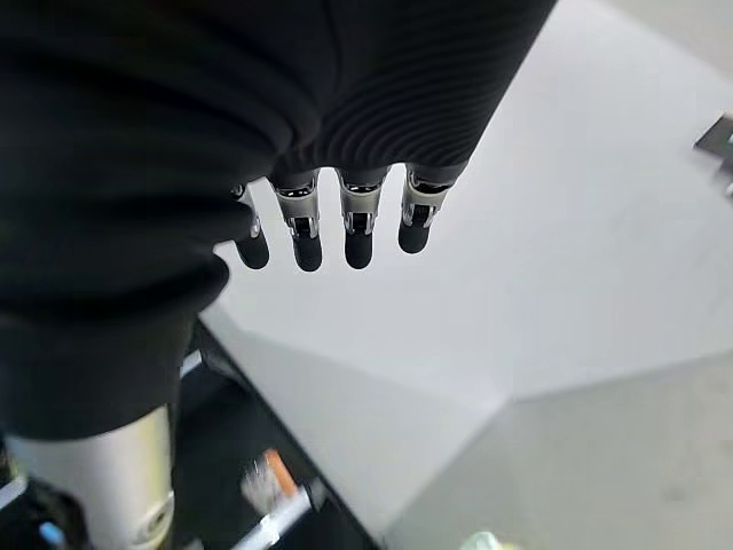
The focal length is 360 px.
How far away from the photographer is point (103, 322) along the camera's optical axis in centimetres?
5.4

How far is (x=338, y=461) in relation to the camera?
3.105ft

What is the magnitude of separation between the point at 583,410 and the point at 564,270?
0.31 meters

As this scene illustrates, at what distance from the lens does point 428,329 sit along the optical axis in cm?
88.1

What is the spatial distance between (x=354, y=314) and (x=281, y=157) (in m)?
0.80

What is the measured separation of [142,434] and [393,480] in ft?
3.35

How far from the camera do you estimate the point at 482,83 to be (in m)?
0.07

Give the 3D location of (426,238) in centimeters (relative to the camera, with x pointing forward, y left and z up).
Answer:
(16.3, -3.6, 2.4)

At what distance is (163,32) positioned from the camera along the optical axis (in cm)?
4.0

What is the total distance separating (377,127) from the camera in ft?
0.24

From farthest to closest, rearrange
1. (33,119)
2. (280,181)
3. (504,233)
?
(504,233)
(280,181)
(33,119)

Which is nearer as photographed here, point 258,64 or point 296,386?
point 258,64

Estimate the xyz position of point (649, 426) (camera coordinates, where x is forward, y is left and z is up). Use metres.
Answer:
(0.565, -0.477, -0.213)

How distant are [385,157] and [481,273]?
0.82m

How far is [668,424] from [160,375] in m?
0.72

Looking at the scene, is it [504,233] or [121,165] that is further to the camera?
[504,233]

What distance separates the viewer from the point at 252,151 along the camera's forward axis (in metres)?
0.06

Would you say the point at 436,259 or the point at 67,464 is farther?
the point at 436,259

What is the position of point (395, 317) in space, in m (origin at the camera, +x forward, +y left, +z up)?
(0.877, -0.116, -0.063)

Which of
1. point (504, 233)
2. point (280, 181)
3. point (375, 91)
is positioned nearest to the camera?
point (375, 91)

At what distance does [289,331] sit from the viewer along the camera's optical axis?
2.922 feet

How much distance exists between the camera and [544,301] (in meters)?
0.86
